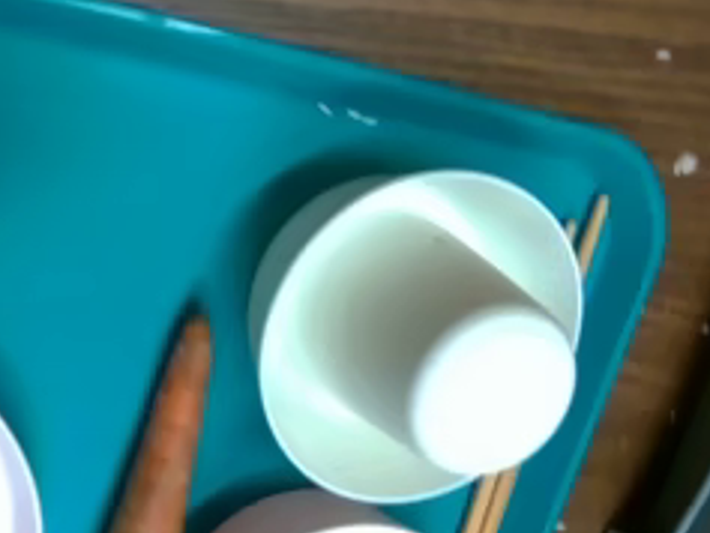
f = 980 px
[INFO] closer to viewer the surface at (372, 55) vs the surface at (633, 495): the surface at (372, 55)
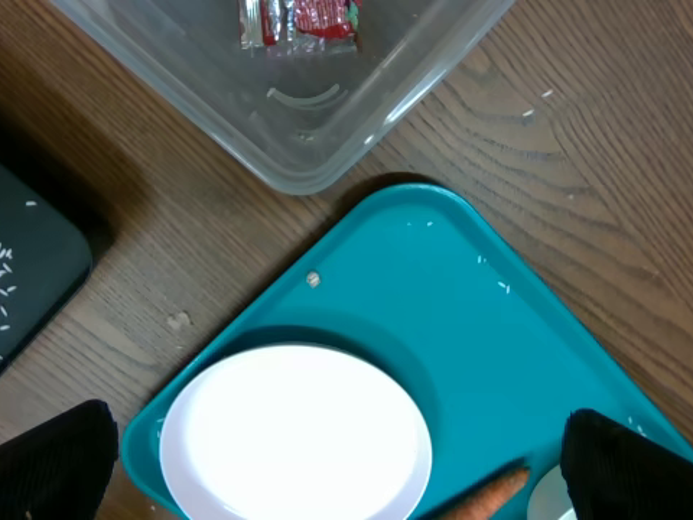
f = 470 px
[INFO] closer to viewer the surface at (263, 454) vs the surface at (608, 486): the surface at (608, 486)
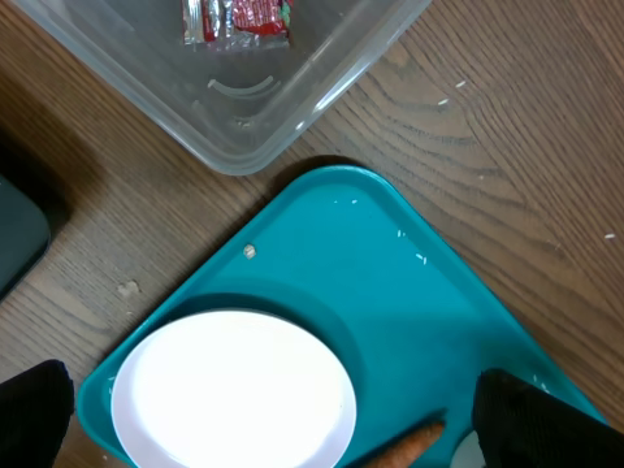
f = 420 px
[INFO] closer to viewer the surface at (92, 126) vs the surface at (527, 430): the surface at (527, 430)
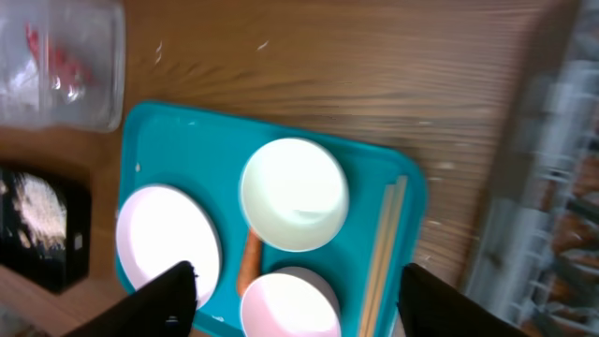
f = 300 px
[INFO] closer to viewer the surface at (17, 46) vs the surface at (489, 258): the surface at (489, 258)
